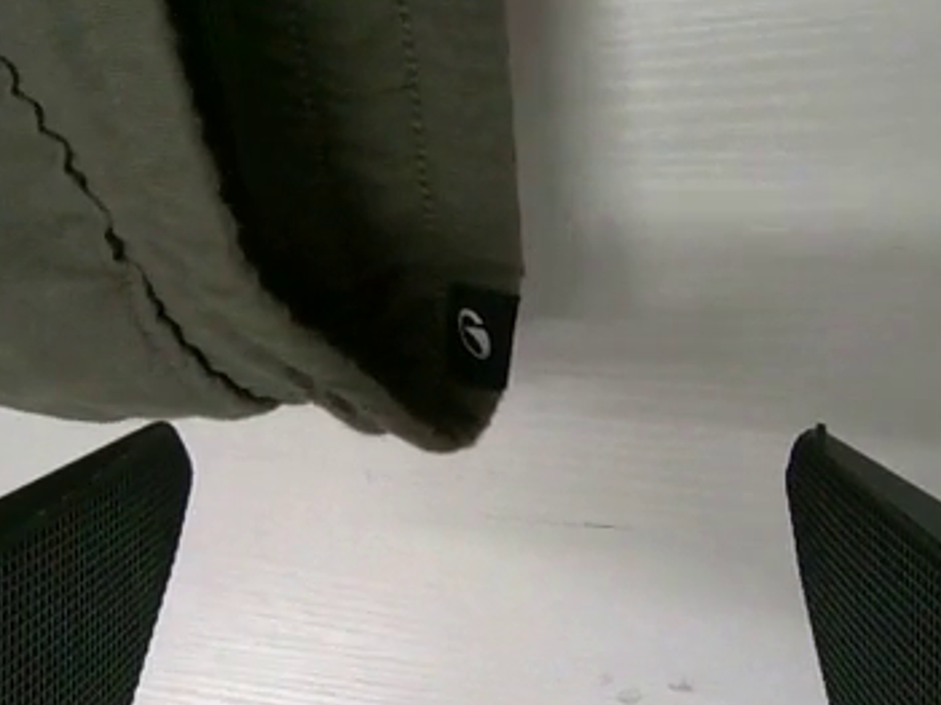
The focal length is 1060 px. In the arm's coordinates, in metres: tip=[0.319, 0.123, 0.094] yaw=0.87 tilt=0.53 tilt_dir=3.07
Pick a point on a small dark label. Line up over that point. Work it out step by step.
Small dark label: pixel (478, 336)
Where the gripper would land: (625, 238)
Offset right in the picture ~ -0.018 m
Offset up in the picture ~ -0.008 m
Picture right, in the arm's axes = (cos(yaw), sin(yaw)) = (cos(0.87), sin(0.87)) = (0.645, 0.764)
Picture up, in the arm's axes = (-sin(yaw), cos(yaw)) = (-0.764, 0.645)
Move = offset right * picture right + offset up * picture up = -0.018 * (0.645, 0.764) + (-0.008) * (-0.764, 0.645) = (-0.005, -0.019) m
Target = tip + move = (0.319, 0.123) + (-0.005, -0.019) = (0.314, 0.104) m
Distance to move = sqrt((-0.005)**2 + (-0.019)**2) = 0.01965 m
Lined up to begin with (within 0.02 m)? 0.01965 < 0.02, so yes
